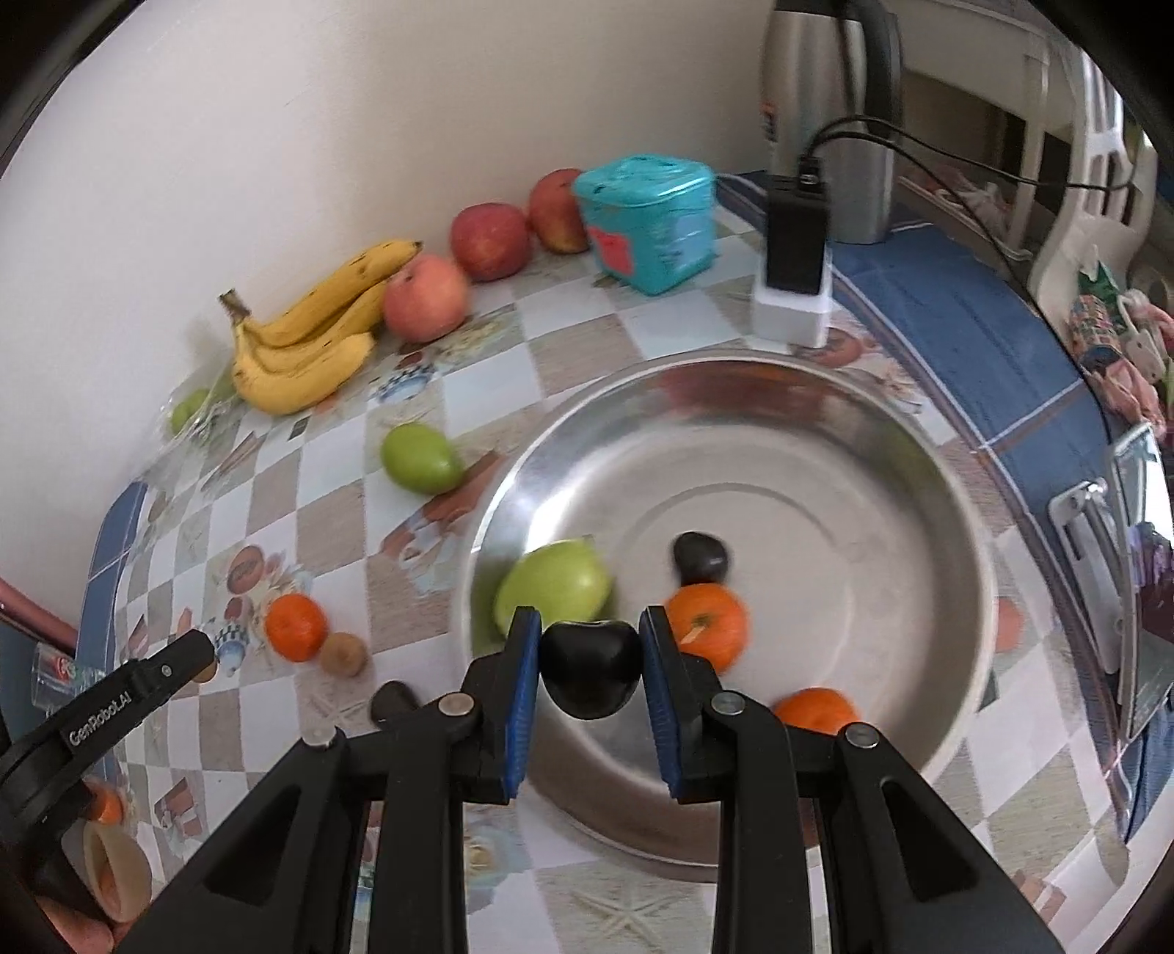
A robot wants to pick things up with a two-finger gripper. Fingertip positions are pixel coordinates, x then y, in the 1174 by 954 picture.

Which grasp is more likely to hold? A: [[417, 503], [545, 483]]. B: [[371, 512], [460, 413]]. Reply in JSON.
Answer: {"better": "B", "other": "finger_hits_object"}

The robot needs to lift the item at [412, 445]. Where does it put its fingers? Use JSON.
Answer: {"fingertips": [[385, 498], [474, 440]]}

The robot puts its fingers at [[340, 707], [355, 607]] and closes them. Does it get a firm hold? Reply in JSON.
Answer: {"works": true}

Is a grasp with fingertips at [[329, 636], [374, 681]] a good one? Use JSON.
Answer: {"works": false, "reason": "blocked"}

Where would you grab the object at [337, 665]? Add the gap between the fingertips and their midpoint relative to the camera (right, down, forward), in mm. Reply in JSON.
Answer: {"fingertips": [[341, 696], [360, 619]], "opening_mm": 47, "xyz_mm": [-130, 85, 216]}

